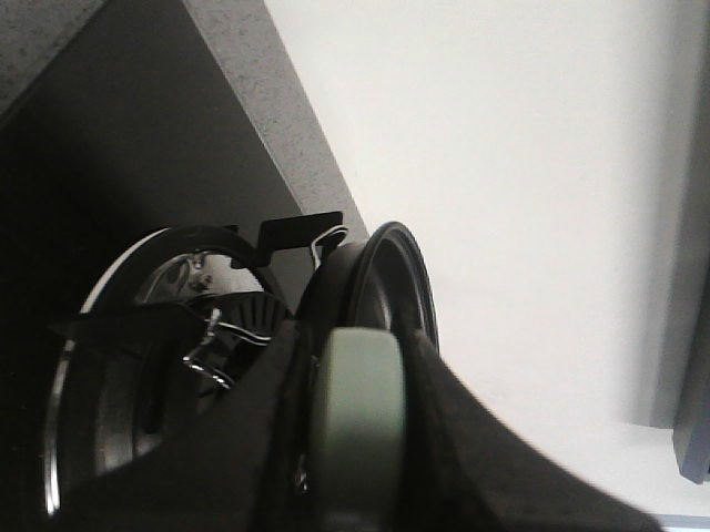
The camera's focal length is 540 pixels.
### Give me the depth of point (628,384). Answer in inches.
About 27.6 inches

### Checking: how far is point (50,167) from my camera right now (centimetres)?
About 20.0 centimetres

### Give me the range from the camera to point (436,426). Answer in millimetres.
About 81 millimetres

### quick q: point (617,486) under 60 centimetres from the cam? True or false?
False

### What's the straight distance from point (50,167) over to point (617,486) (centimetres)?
About 103.8 centimetres

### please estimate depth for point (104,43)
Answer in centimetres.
About 23.3 centimetres

